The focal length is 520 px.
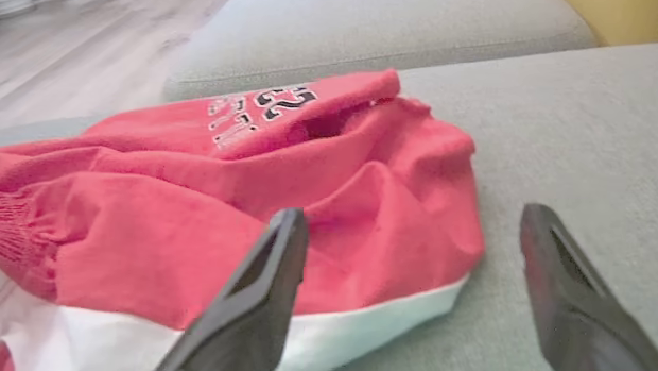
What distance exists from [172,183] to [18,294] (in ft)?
0.247

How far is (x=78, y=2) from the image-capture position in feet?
10.586

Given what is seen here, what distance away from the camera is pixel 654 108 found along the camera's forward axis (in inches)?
12.19

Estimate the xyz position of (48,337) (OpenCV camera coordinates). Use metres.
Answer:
(-0.106, 0.058, 0.215)

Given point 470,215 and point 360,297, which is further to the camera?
point 470,215

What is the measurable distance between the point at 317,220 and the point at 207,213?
45 millimetres

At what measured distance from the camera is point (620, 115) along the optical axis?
1.011 ft

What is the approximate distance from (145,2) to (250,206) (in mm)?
2953

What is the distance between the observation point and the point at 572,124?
307 mm

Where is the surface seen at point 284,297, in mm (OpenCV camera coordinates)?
(-7, 19, 94)

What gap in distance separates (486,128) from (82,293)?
0.232 m

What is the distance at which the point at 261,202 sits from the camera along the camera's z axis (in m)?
0.233

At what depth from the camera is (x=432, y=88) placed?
39.0cm

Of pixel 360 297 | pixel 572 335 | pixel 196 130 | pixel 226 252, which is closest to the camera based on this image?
pixel 572 335

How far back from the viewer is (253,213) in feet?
0.763

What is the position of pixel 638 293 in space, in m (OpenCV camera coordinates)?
(0.124, 0.044, 0.195)

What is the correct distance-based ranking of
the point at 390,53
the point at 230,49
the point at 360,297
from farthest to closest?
the point at 230,49 → the point at 390,53 → the point at 360,297

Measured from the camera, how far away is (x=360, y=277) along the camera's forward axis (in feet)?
0.656

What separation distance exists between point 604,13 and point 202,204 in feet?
1.984

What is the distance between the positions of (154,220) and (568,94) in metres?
0.277

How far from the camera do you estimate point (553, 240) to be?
9.1 centimetres

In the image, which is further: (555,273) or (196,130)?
(196,130)

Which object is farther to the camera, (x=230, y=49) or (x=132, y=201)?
(x=230, y=49)
